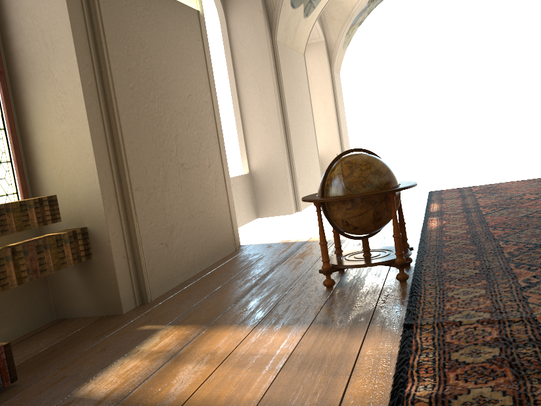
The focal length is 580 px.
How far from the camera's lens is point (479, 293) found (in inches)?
203

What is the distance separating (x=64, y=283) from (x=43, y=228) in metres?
0.67

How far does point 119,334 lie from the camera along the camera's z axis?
571cm

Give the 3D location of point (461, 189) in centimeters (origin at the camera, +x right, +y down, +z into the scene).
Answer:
(447, -31, 1364)

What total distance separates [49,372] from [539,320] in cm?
391

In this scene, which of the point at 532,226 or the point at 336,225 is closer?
the point at 336,225

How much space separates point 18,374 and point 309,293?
9.53 feet

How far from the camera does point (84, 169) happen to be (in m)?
6.42

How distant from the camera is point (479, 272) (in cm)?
587

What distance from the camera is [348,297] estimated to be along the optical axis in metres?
5.78

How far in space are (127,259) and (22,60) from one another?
249 centimetres

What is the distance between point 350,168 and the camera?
20.1 feet

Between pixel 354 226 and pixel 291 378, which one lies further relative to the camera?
pixel 354 226

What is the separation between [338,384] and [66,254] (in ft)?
11.7

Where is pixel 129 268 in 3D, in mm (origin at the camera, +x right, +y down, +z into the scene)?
(-1634, 759, 6743)

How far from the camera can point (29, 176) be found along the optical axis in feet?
21.7

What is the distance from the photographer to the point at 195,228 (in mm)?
8391

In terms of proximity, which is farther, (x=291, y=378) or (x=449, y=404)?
(x=291, y=378)

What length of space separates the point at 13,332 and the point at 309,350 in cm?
346

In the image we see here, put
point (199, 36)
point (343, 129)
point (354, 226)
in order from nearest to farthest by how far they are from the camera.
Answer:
1. point (354, 226)
2. point (199, 36)
3. point (343, 129)

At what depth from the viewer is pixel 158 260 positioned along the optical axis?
23.8 feet

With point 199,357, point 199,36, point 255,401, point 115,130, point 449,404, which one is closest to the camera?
point 449,404

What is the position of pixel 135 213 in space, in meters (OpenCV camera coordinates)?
(-1.59, 0.13, 6.86)
